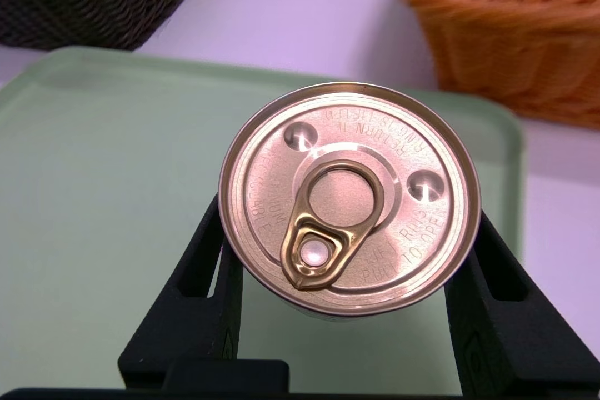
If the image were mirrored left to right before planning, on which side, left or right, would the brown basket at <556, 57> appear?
left

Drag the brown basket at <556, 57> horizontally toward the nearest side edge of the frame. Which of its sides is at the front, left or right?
right

